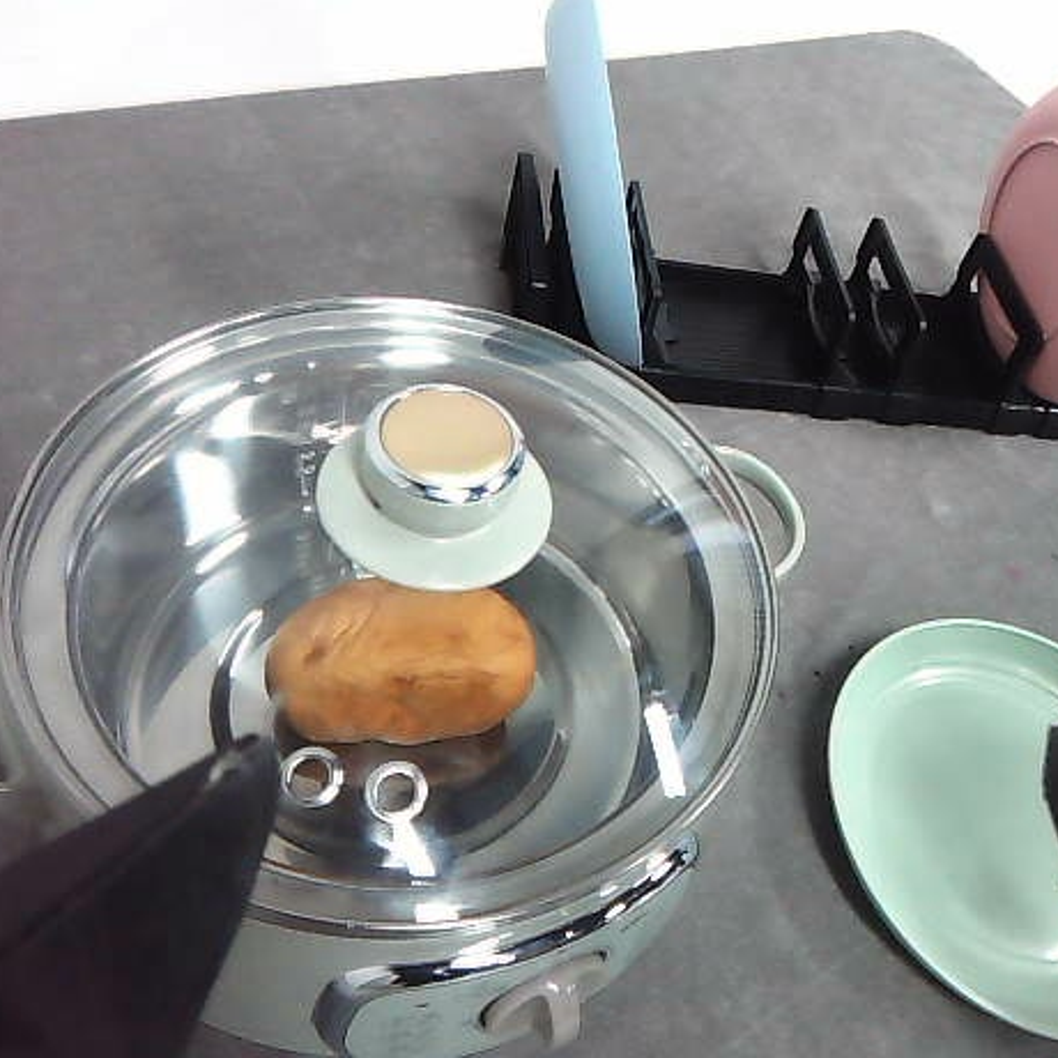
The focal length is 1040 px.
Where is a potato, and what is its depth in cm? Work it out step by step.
Location: (373, 661)
Opposite edges: (267, 658), (534, 666)
Size in the image = √((534 − 267)² + (666 − 658)²) = 267 px
Physical size ≈ 9.3 cm
Distance = focal length × physical size / size in the image = 1040 × 9.3 / 267 = 36.2 cm
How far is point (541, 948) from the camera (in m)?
0.29
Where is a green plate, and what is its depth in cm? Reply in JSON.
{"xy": [951, 707], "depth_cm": 53.9}
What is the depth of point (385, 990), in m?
0.28
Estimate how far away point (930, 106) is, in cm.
98.6
